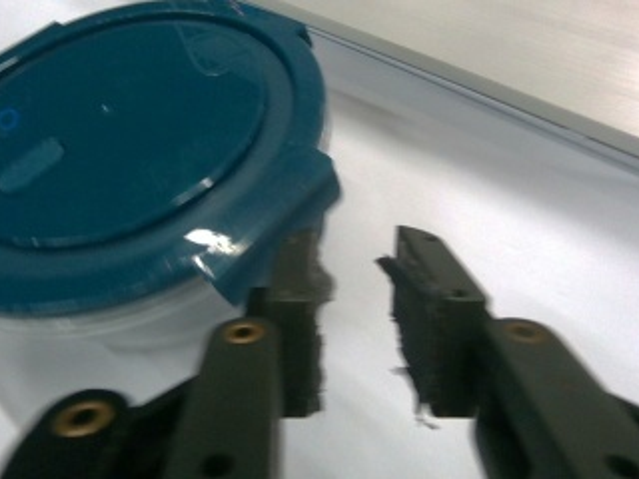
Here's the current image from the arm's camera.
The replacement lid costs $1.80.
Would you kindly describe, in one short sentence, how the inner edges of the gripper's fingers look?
The inner edges look rough and ragged.

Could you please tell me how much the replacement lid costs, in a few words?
$1.80

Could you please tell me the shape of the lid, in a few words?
Round, with a protruding tab

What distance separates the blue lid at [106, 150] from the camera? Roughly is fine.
around 14cm

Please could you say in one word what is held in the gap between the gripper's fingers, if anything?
Nothing

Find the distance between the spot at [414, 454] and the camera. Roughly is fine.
around 14cm

